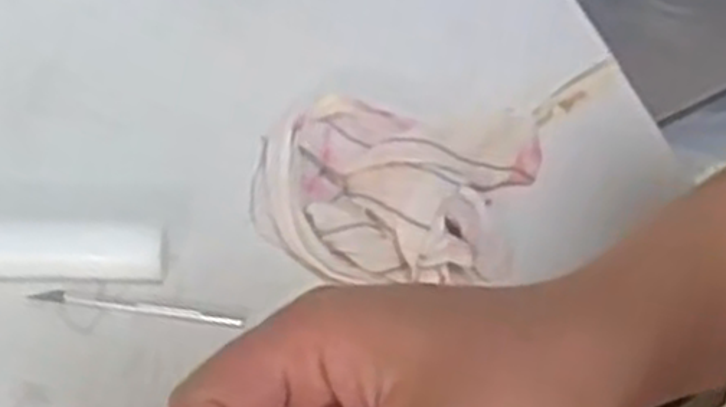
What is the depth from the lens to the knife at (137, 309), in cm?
65.2
